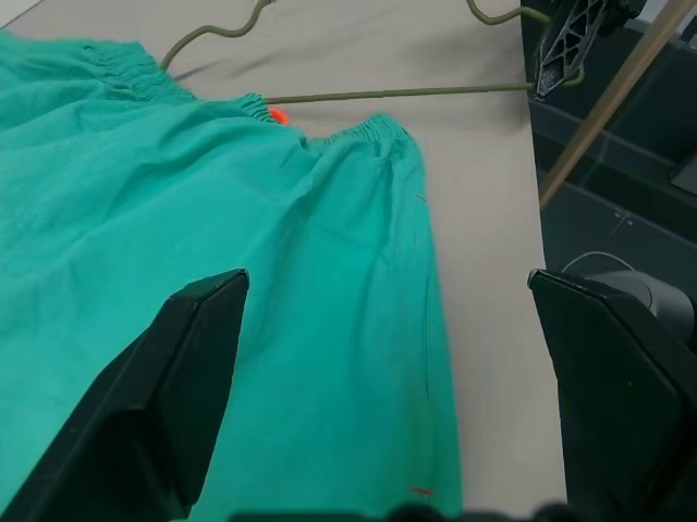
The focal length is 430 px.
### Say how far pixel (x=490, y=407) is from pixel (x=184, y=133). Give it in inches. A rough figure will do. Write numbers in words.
eight inches

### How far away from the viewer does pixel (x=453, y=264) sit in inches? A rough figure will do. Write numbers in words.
nine inches

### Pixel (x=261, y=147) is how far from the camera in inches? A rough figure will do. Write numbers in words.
nine inches

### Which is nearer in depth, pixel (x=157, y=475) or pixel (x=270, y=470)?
pixel (x=157, y=475)

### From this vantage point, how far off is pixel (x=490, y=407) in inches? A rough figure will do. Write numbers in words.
seven inches

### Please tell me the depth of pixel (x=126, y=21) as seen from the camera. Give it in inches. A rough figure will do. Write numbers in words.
twelve inches

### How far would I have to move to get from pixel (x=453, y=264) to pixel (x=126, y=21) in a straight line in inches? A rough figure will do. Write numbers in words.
twelve inches

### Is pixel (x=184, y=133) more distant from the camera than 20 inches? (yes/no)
no

